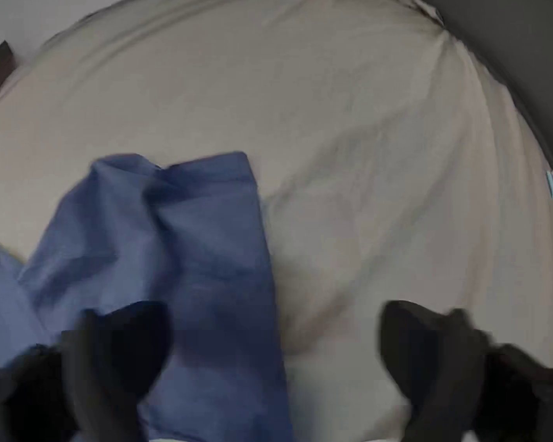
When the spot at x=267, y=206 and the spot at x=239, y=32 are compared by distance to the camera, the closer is the spot at x=267, y=206.
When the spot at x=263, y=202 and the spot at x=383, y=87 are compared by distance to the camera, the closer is the spot at x=263, y=202.
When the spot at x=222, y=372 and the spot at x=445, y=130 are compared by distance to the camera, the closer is the spot at x=222, y=372.
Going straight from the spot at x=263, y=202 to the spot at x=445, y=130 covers 20.5 cm.
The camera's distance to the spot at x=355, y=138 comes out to 16.4 cm.
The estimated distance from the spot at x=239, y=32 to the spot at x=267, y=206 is 27.6 cm.
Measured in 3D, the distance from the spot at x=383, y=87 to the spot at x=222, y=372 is 28.5 cm.
